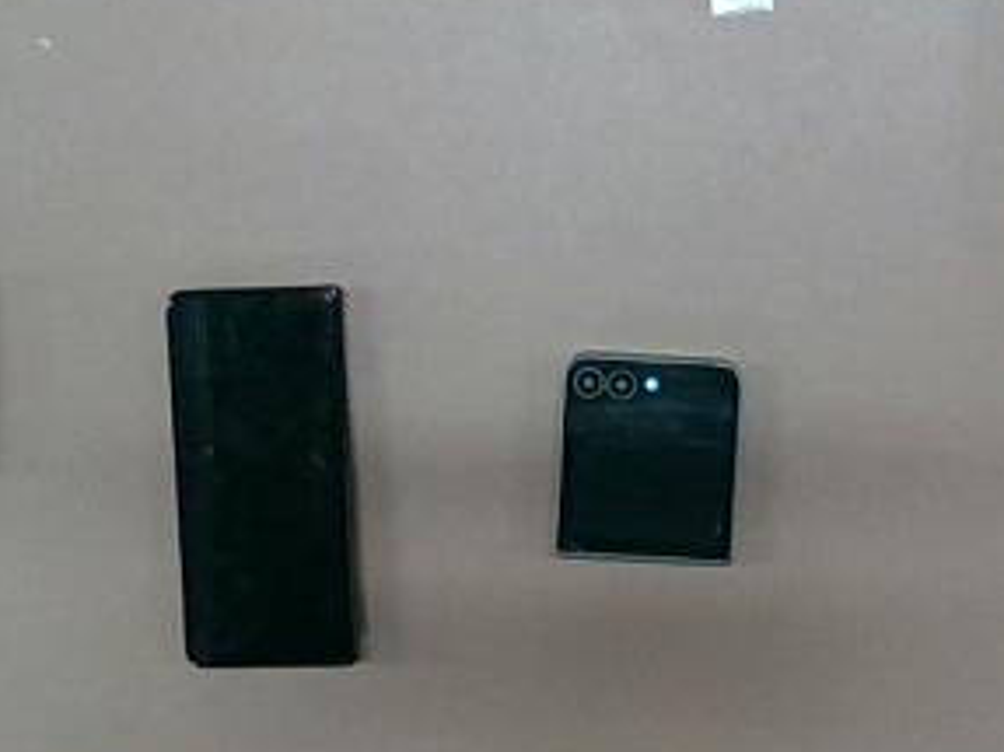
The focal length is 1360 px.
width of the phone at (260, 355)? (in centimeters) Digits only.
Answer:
7.2
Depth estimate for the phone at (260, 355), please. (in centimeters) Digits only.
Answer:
54.6
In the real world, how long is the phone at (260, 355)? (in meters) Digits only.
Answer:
0.155
